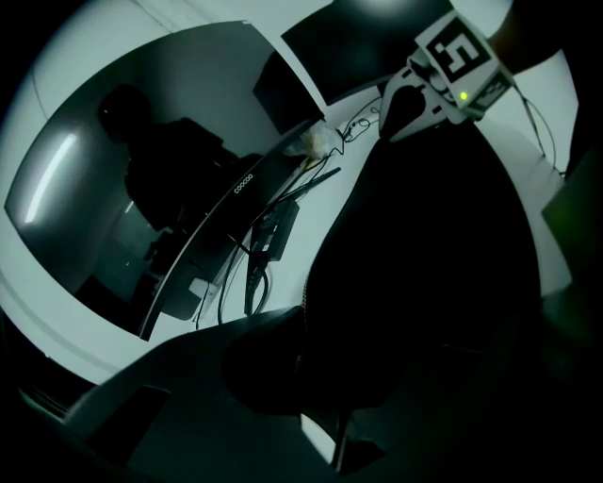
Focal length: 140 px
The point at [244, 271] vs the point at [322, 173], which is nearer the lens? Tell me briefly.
The point at [244, 271] is nearer.
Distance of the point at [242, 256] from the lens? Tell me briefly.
292 mm.
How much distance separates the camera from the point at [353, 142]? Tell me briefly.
It's roughly 354 mm from the lens.
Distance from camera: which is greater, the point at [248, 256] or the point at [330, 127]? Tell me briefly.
The point at [330, 127] is deeper.
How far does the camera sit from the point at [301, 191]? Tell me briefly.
Maybe 310 mm.
